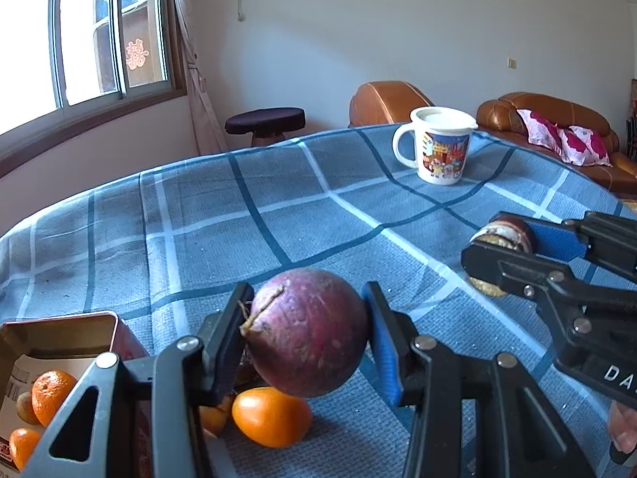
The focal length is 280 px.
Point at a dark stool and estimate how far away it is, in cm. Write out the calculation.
Position in the image: (267, 123)
Edge pixels: (226, 131), (304, 122)
Apparent size = √((304 − 226)² + (131 − 122)²) = 79 px
Physical size ≈ 56.6 cm
Distance = focal length × physical size ÷ apparent size = 280 × 56.6 ÷ 79 = 200.6 cm
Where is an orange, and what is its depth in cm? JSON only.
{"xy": [274, 419], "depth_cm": 10.8}
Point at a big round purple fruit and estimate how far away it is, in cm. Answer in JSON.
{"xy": [305, 331], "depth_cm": 8.3}
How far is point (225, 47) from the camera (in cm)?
207.7
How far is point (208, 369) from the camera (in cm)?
6.9
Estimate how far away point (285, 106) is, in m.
2.330
